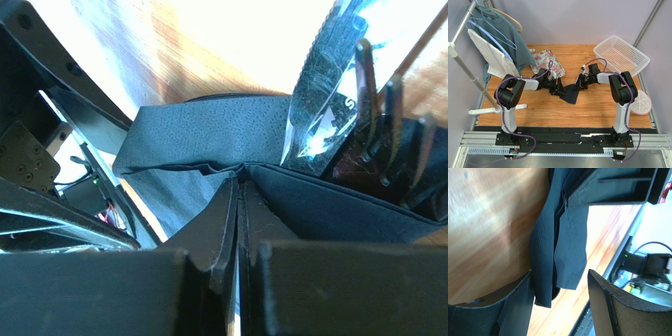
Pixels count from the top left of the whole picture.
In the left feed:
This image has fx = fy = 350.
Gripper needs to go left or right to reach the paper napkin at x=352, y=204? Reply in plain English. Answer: Easy: right.
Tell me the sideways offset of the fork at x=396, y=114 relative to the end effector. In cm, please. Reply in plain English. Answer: I'd say 3.5 centimetres to the right.
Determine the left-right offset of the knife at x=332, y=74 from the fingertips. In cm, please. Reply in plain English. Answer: Best guess: 2.3 centimetres to the right.
